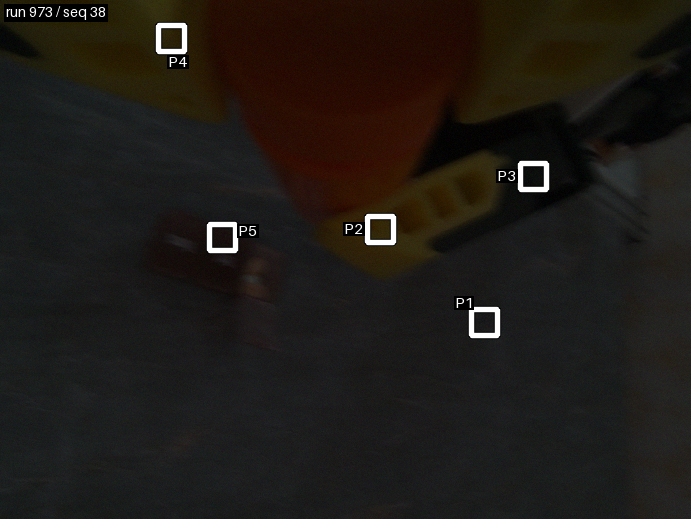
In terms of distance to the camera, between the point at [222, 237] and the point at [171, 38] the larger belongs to the point at [222, 237].
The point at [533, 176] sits 0.139 metres from the camera.
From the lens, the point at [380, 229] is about 0.133 metres away.
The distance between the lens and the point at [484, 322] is 0.421 metres.
